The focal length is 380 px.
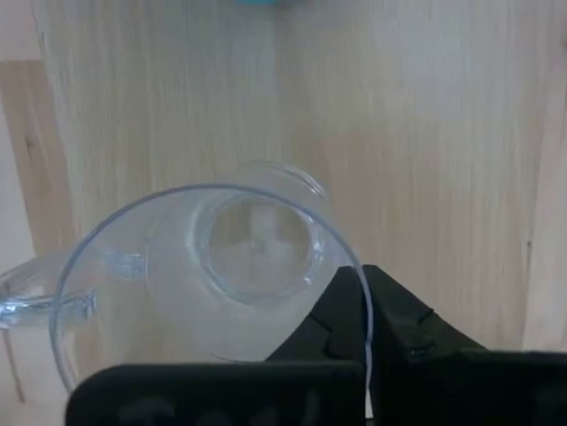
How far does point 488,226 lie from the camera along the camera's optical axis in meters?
0.306

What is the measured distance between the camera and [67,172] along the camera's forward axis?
316 millimetres

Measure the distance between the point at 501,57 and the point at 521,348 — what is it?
0.253m

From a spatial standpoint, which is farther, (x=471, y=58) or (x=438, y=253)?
(x=438, y=253)

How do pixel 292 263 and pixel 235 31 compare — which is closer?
pixel 235 31

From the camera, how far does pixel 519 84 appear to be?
279mm

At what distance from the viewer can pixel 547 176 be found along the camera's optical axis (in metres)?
0.294

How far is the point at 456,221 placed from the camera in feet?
1.006

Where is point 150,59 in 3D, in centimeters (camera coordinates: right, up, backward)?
(-9.8, 11.4, -29.2)

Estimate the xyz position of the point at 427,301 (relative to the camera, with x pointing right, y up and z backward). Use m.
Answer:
(0.126, -0.077, -0.324)

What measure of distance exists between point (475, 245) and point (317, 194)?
14.1cm

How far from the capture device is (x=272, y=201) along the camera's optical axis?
30.8cm

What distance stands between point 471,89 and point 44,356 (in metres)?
0.429

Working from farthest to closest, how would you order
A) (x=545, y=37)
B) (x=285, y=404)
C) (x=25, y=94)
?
(x=25, y=94)
(x=545, y=37)
(x=285, y=404)

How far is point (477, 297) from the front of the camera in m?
0.321

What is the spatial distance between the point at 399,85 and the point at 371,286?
0.234m

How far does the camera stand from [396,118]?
0.290 meters
